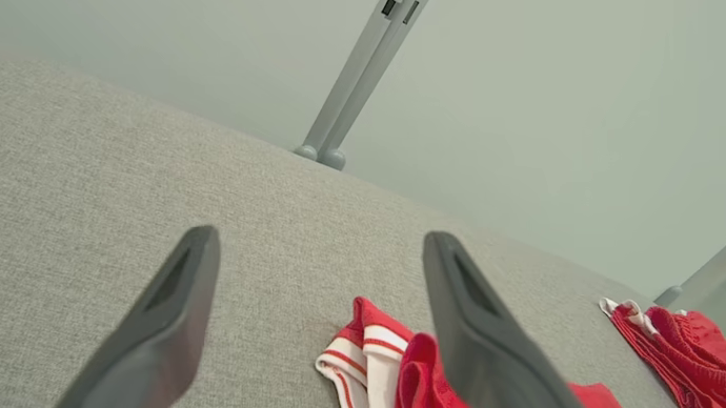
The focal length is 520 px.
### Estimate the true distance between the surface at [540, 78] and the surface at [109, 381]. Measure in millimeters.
869

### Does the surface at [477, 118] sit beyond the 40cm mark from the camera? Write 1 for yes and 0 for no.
1

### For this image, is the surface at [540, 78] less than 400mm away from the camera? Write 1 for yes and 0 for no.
0

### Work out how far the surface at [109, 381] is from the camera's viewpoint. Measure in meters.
0.064

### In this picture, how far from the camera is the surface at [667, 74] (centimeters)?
90.2

